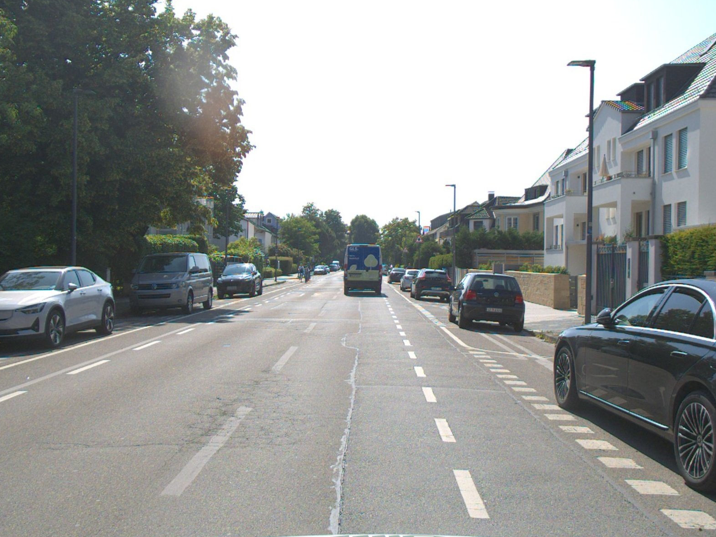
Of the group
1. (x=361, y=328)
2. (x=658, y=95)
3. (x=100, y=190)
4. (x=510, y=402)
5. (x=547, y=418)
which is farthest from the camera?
(x=658, y=95)

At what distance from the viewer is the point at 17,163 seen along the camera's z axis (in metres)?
25.4

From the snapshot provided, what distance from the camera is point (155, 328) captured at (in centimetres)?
1765

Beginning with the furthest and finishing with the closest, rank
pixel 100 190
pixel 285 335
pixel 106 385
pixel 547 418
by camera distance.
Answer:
pixel 100 190, pixel 285 335, pixel 106 385, pixel 547 418

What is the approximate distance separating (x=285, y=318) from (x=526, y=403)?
1248 centimetres

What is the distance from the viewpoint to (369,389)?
9.03 metres

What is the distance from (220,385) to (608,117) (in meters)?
36.2

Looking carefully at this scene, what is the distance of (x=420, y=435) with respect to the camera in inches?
263

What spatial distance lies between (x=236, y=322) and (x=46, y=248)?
41.5 feet

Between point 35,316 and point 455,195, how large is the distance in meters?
30.3

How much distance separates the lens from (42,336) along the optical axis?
13289mm

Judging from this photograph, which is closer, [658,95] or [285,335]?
[285,335]

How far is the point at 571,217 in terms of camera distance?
43494 mm

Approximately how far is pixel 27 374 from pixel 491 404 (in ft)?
20.8

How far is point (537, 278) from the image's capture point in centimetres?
3160

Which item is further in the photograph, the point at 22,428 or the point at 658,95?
the point at 658,95

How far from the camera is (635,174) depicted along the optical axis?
38.0m

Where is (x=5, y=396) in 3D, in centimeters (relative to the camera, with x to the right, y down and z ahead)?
(-410, 142, 852)

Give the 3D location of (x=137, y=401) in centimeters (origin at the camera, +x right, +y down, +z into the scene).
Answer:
(-243, 140, 808)

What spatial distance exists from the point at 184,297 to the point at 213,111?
798 cm

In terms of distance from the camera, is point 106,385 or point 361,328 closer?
point 106,385

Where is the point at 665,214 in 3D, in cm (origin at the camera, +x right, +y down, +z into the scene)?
(1385, -231, 3324)

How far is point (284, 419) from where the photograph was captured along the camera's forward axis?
7.44m
